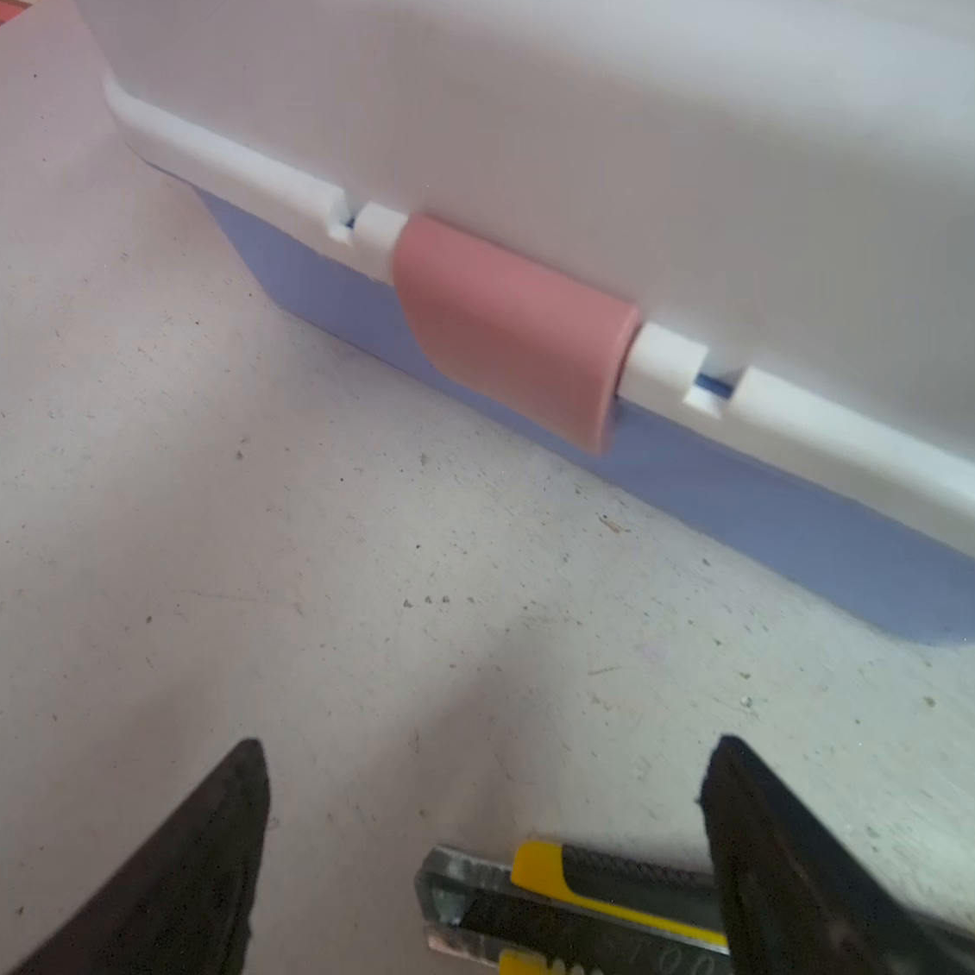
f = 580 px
Operator: In this frame, does nudging the gripper right put more distance between it and the yellow utility knife at (581, 889)? Reply YES or NO.
Robot: NO
Operator: Which way in the image, up or down, should the robot move the pink latch at (509, 325) to put it at the yellow utility knife at (581, 889)?
Robot: down
